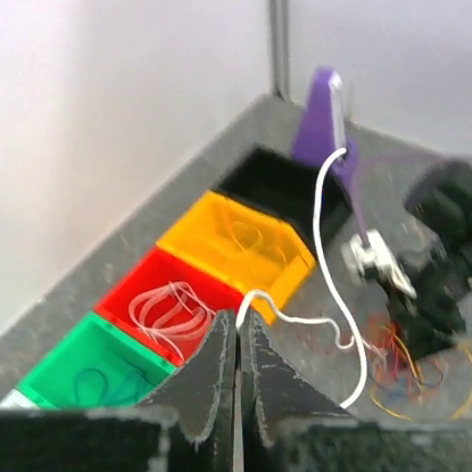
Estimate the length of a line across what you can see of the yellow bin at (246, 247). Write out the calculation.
Actual span: about 19.0 cm
Opposite edges: (184, 214), (304, 279)
Apparent span = sqrt((304 - 184)^2 + (279 - 214)^2) = 136 px
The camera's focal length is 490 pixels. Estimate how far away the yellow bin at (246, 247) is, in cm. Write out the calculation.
Depth = focal length * actual span / apparent span = 490 * 19.0 / 136 = 68.5 cm
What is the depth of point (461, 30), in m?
0.730
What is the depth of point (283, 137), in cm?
90.2
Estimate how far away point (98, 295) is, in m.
0.718
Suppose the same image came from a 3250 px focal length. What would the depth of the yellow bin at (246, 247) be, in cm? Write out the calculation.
Depth = focal length * actual span / apparent span = 3250 * 19.0 / 136 = 454.0 cm
